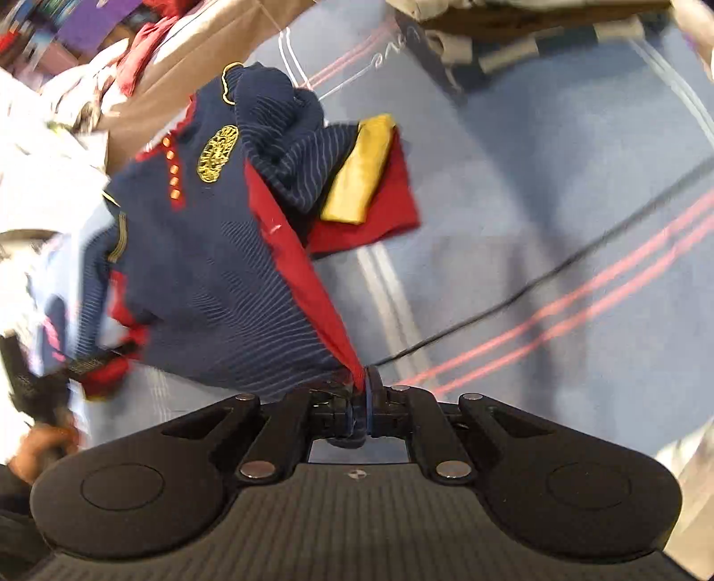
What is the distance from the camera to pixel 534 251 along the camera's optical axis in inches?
9.44

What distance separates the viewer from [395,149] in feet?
0.937

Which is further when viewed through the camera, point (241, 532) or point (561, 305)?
point (561, 305)

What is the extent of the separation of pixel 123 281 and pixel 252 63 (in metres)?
0.393

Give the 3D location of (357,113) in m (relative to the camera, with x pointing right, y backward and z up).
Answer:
(-0.001, -0.306, 0.179)

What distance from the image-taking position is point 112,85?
825mm

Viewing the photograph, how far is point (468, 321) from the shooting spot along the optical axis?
250 millimetres

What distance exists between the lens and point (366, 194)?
27.6 cm

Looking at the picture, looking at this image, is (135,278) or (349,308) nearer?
(349,308)

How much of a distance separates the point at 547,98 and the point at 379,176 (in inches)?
7.12

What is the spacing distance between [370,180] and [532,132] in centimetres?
15.7

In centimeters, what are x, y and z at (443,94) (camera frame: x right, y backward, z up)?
(8.2, -27.1, 18.6)

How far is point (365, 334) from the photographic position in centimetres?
27.4

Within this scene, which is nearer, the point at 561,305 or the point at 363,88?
the point at 561,305

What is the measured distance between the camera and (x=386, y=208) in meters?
0.282

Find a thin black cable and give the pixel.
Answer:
(518, 294)

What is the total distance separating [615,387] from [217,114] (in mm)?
551

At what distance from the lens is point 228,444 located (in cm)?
6.4
